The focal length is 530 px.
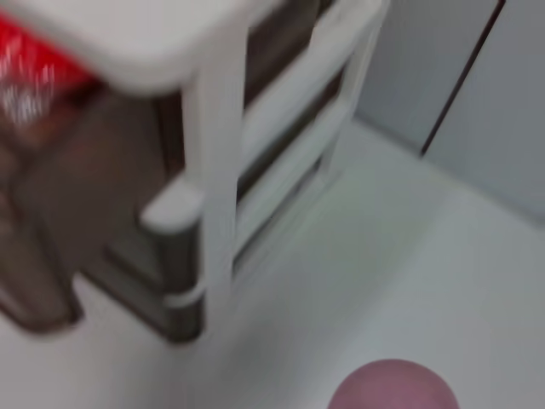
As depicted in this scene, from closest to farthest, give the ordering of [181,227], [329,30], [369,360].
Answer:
[181,227] → [329,30] → [369,360]

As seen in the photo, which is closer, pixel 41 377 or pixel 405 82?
pixel 41 377

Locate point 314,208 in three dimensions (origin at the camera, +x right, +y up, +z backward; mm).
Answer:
(52, -8, -494)

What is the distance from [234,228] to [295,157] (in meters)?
0.09

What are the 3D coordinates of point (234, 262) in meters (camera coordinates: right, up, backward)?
(-0.020, -0.052, -0.437)

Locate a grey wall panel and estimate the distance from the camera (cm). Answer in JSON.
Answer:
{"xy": [477, 95], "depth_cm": 47.9}

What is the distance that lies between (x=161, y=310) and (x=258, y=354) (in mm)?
111

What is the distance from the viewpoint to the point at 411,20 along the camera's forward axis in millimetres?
469

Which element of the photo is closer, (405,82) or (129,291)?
(129,291)

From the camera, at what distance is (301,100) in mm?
323

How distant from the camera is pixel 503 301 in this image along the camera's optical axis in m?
0.48

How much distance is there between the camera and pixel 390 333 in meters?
0.45

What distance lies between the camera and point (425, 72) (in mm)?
494

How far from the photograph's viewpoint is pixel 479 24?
43.6cm

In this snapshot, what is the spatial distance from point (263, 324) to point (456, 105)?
0.27 meters

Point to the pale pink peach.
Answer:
[393,388]

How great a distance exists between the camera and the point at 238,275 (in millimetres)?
440

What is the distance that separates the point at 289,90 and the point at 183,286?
0.13 m

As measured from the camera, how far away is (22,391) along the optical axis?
0.39 metres
